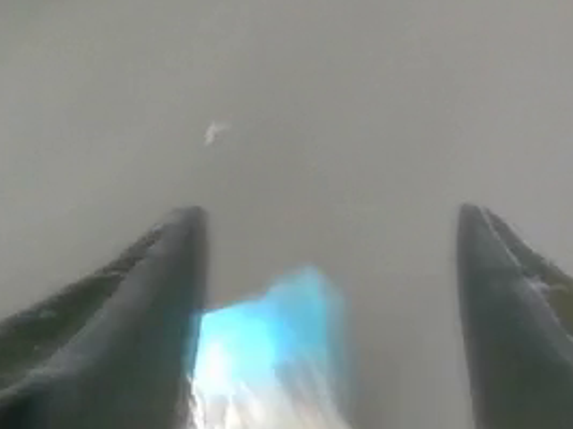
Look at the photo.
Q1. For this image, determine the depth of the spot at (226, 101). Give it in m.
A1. About 0.378 m.

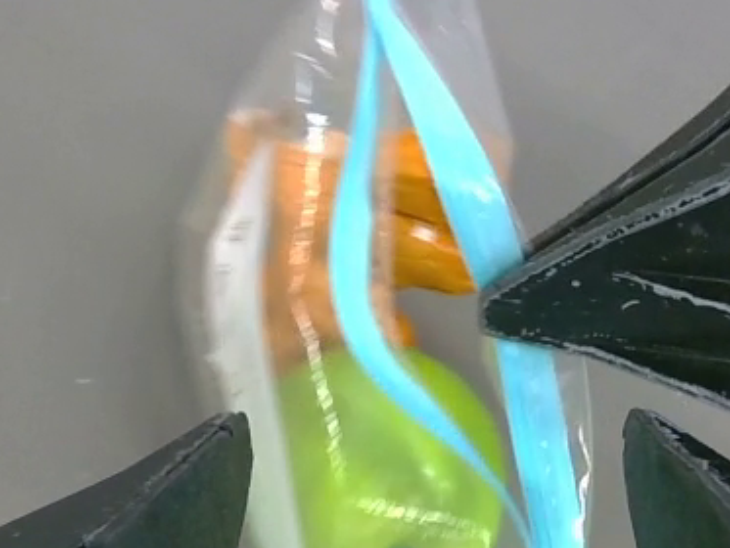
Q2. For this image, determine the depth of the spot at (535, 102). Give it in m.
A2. About 0.370 m.

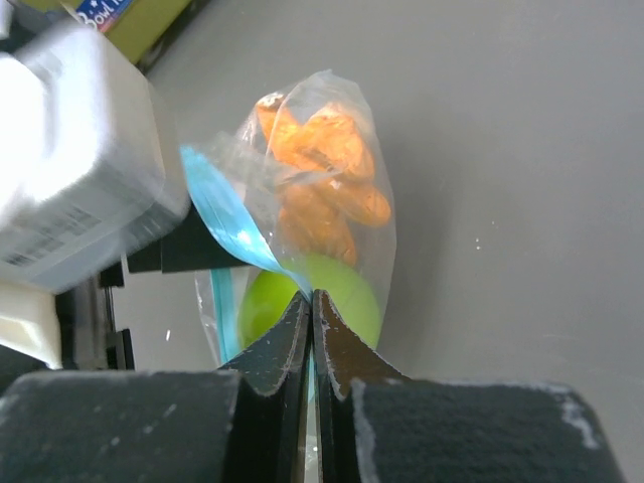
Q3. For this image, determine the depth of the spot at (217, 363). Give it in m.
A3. About 0.293 m.

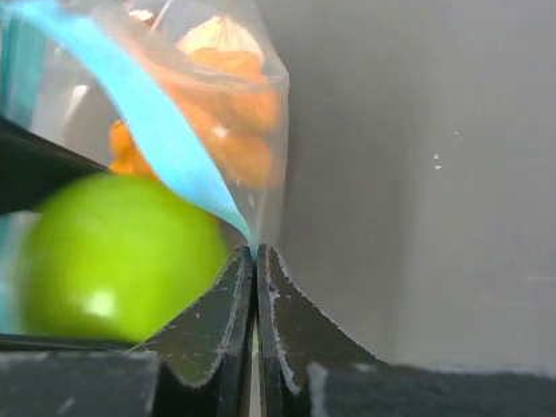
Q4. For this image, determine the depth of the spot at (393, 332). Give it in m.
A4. About 0.243 m.

